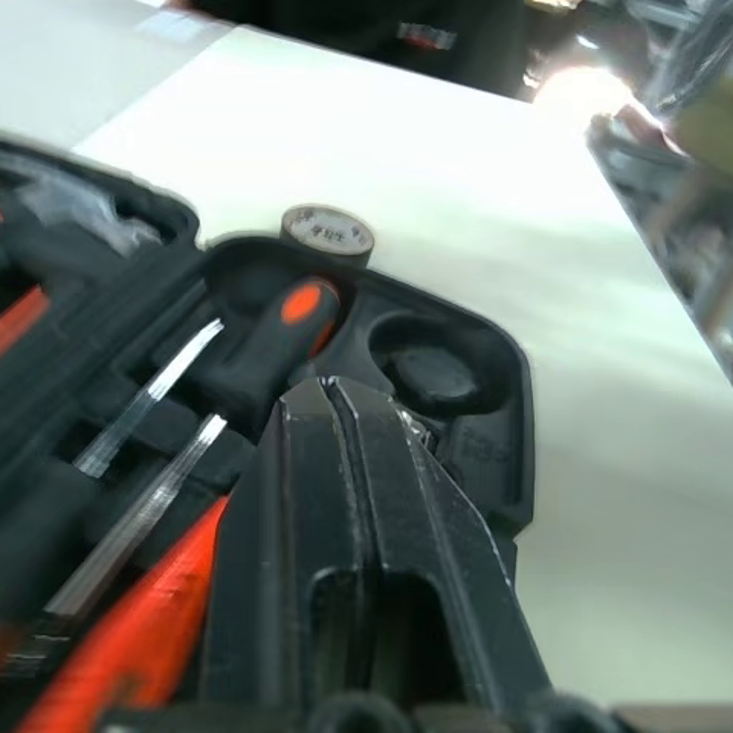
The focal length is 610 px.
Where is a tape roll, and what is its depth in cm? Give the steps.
Location: (329, 232)
Edge pixels: (284, 213), (372, 248)
Size in the image = √((372 − 284)² + (248 − 213)²) = 95 px
Actual size ≈ 4.7 cm
Distance from the camera = focal length × actual size / size in the image = 610 × 4.7 / 95 = 30.2 cm
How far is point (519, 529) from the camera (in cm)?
17.2
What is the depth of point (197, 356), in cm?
19.7
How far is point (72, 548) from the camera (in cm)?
14.3
